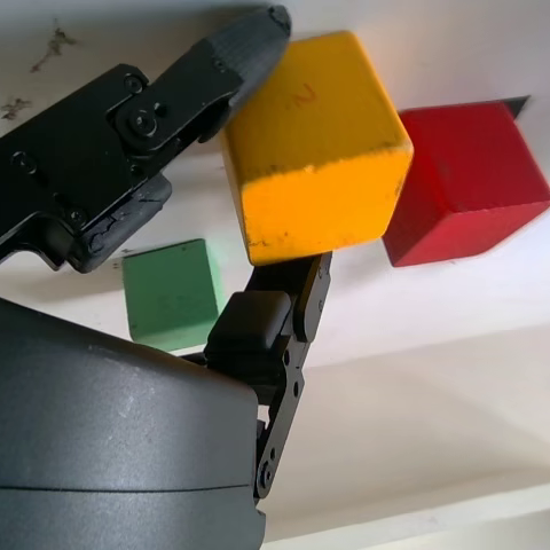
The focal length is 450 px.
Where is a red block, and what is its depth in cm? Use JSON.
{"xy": [477, 186], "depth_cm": 16.7}
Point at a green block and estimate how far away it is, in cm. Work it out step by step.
Pixel: (171, 283)
Edge pixels: (126, 303), (219, 290)
Span in the image = sqrt((219 - 126)^2 + (303 - 290)^2) = 94 px
Real span ≈ 5.1 cm
Distance = focal length * real span / span in the image = 450 * 5.1 / 94 = 24.4 cm
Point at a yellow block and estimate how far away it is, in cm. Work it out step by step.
Pixel: (319, 146)
Edge pixels: (227, 167), (401, 124)
Span in the image = sqrt((401 - 227)^2 + (167 - 124)^2) = 179 px
Real span ≈ 4.8 cm
Distance = focal length * real span / span in the image = 450 * 4.8 / 179 = 12.1 cm
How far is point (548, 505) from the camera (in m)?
0.607
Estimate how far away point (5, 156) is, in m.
0.077
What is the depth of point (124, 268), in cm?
25.2
